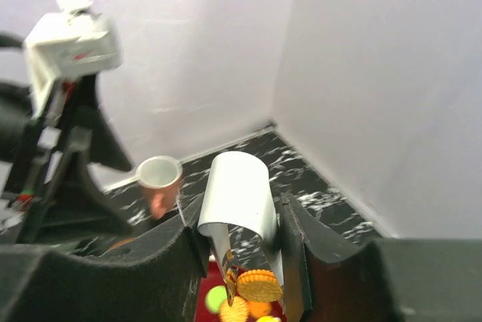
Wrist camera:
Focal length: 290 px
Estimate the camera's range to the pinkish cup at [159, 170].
23.7 in
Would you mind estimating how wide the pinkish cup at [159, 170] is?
3.1 in
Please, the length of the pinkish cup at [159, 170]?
4.4 in
